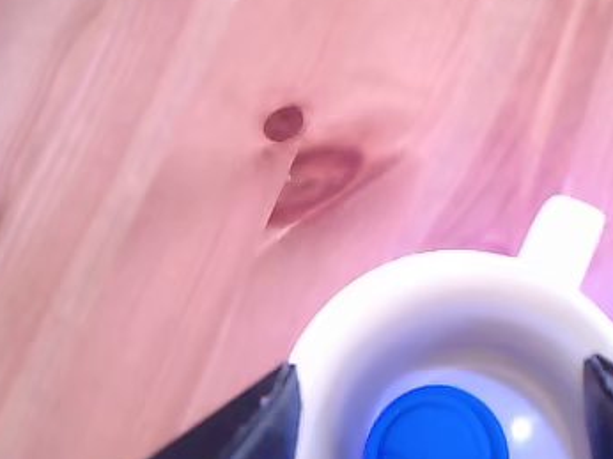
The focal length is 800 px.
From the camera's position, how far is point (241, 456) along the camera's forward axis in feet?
0.330

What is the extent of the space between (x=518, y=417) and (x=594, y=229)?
4.9cm

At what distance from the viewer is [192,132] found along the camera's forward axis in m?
0.300

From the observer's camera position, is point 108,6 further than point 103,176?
Yes

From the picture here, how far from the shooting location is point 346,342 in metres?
0.185

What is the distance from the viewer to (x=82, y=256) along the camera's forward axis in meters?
0.293

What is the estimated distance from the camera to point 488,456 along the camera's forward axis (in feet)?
0.580

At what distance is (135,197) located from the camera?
296 millimetres

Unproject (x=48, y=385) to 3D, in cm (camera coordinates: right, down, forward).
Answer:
(-8.4, 5.1, 28.0)

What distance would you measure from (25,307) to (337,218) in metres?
0.112

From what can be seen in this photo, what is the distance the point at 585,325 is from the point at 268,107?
16.1 cm

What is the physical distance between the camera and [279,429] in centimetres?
11.4

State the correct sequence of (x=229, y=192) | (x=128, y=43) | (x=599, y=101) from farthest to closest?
(x=128, y=43) > (x=229, y=192) > (x=599, y=101)

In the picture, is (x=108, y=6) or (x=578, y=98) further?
(x=108, y=6)

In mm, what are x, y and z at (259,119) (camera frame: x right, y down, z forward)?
(-17, -40, 295)

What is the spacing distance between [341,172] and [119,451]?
115mm

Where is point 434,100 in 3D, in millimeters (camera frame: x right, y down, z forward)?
(46, -46, 281)

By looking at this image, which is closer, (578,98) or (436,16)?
(578,98)

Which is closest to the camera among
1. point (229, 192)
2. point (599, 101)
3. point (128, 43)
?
point (599, 101)

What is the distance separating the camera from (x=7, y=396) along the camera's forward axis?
28.2 cm

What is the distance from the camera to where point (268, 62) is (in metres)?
0.302
